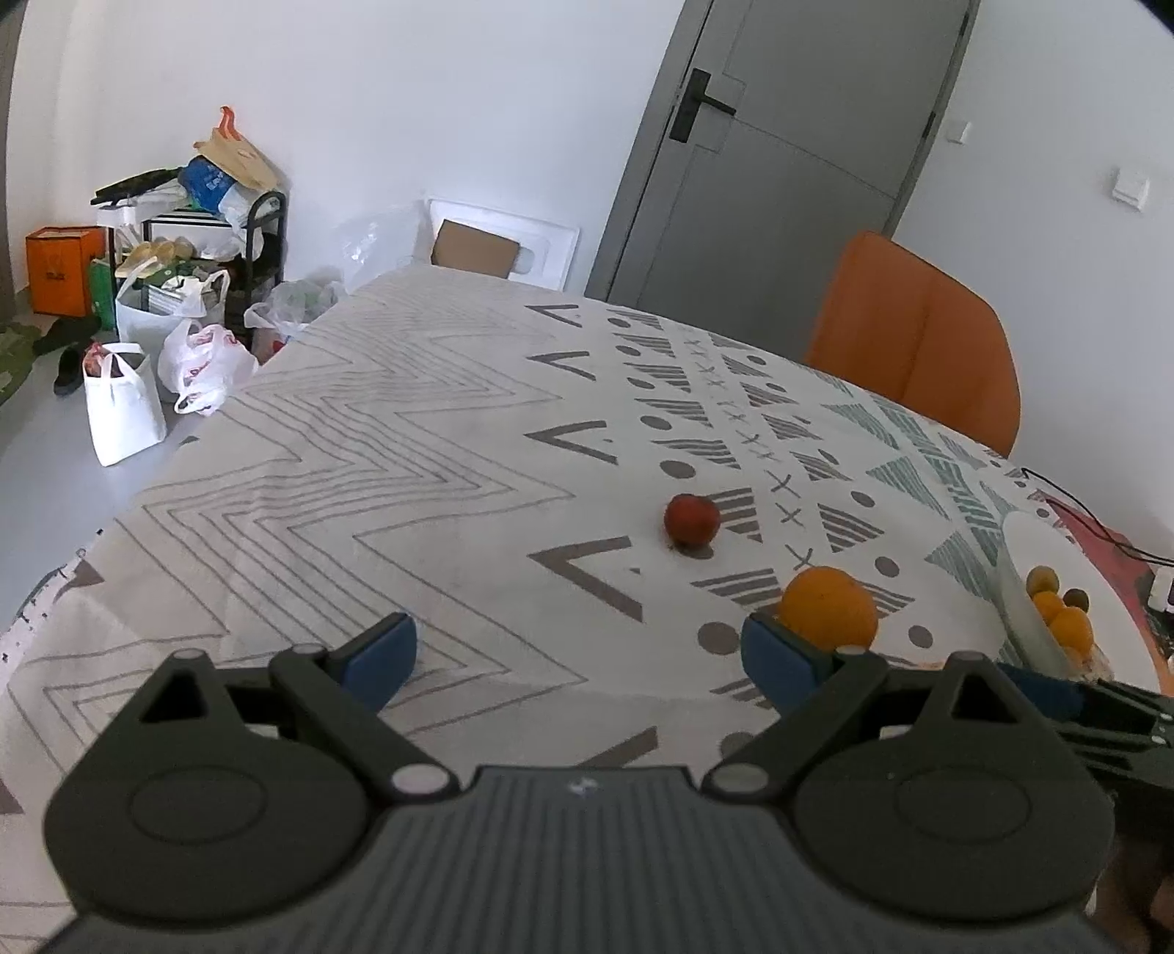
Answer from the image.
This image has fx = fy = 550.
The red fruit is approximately 24 mm in width.
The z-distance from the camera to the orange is 184 mm.
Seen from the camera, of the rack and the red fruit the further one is the rack.
